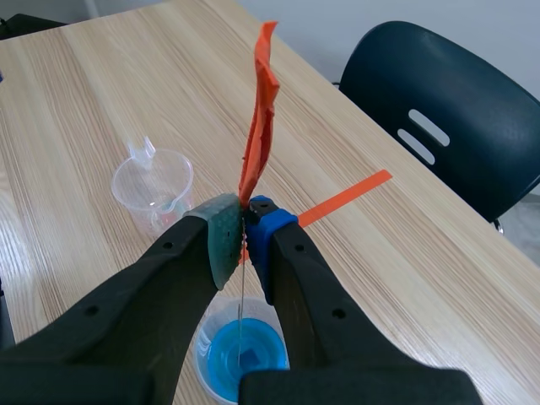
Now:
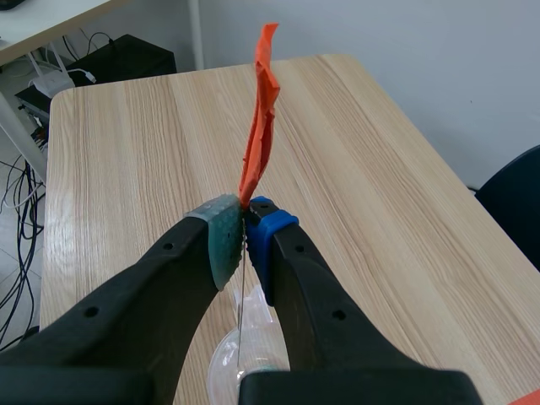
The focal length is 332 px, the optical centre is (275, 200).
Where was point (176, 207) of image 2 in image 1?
[87, 124]
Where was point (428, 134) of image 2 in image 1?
[314, 58]
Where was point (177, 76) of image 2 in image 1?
[69, 27]
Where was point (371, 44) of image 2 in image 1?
out of view
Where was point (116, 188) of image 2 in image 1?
[33, 119]
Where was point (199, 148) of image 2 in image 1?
[100, 80]
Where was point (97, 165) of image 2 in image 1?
[11, 106]
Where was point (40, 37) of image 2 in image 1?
out of view
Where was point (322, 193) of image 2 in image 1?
[206, 95]
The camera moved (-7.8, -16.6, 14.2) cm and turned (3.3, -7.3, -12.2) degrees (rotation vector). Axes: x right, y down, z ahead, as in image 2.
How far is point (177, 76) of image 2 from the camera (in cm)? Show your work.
In image 1: (69, 27)
Lens distortion: small
With the camera's turn undone = (69, 27) rotated by (-3.3, 7.3, 12.2) degrees = (163, 28)
Shift in y = 28 - 76 = -48 px
Pixels from centre = 28 - 200 = -172 px
Depth = (focal length · move down - pixels from centre · move ahead) / shift = (332 · (-16.6) - (-172) · 14.2) / (-48) = (-5511.2 - (-2442.4)) / (-48) = -3068.8 / (-48) = 63.9 cm
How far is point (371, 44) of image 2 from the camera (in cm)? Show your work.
In image 1: out of view, so can't triangulate
Estimated depth ≈ 86.8 cm
